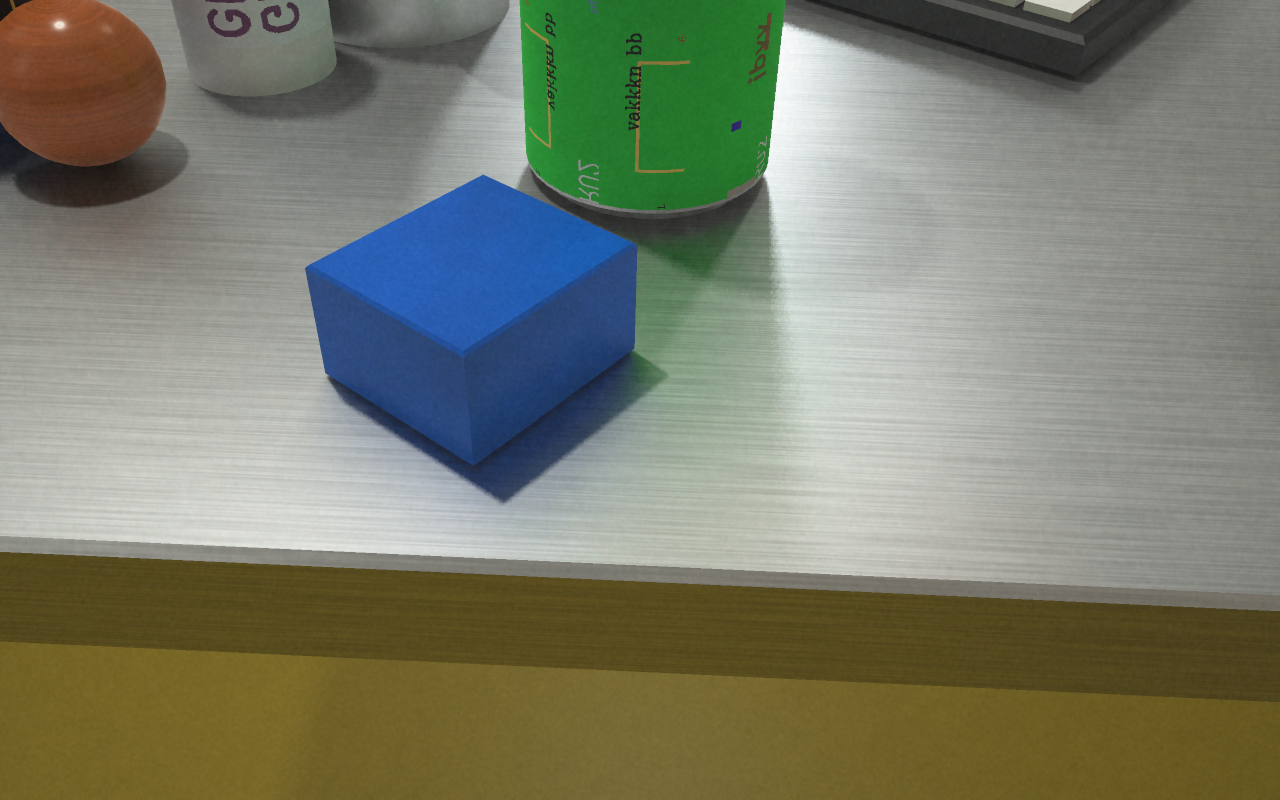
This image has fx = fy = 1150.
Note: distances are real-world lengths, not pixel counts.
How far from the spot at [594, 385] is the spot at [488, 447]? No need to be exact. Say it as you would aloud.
Three centimetres
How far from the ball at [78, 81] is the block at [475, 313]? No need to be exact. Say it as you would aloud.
Fourteen centimetres
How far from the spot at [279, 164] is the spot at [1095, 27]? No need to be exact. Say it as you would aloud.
Twenty-five centimetres
